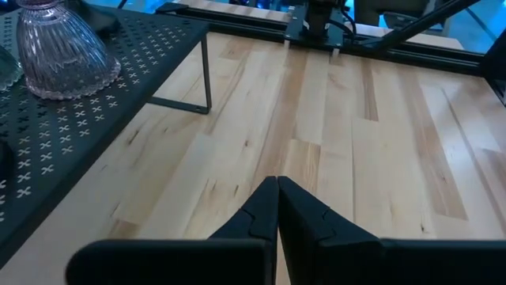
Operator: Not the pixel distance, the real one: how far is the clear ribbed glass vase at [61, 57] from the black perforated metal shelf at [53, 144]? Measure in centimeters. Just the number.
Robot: 6.6
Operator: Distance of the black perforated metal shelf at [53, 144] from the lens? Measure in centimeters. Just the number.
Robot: 16.7
